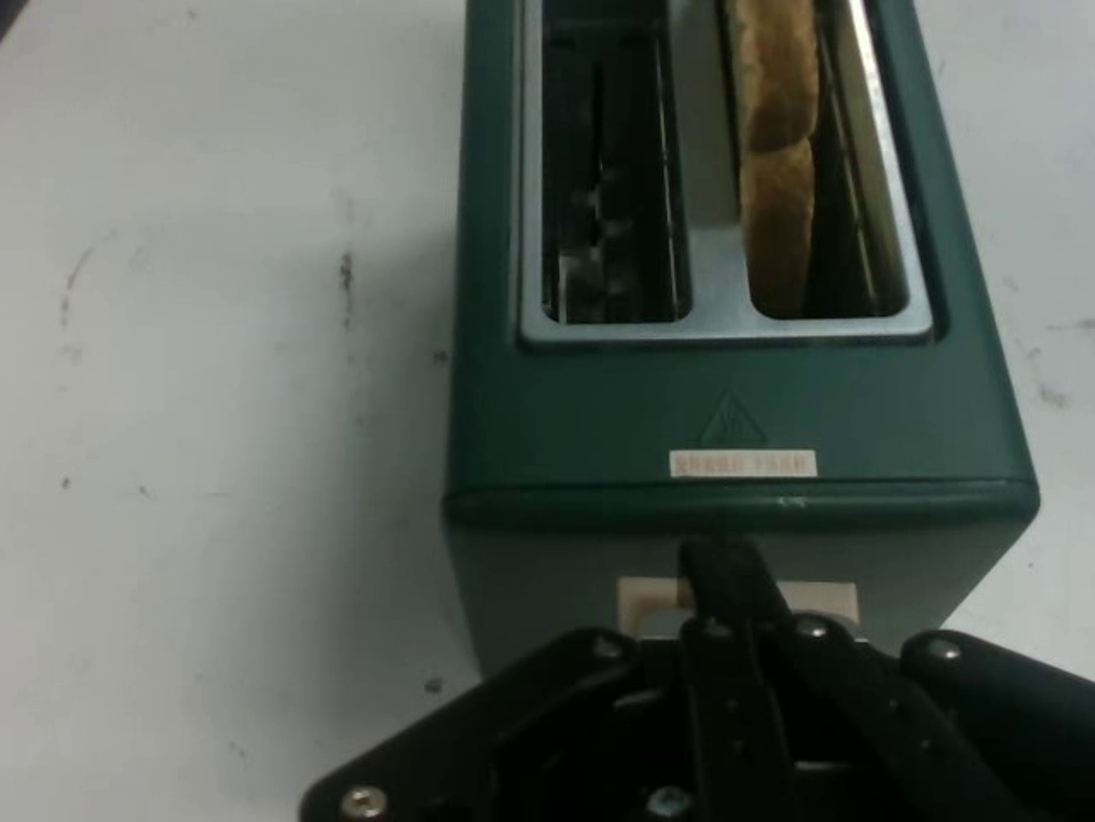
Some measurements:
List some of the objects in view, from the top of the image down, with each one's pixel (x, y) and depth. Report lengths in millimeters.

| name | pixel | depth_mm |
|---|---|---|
| bread slice | [772, 45] | 219 |
| bread slice | [777, 187] | 240 |

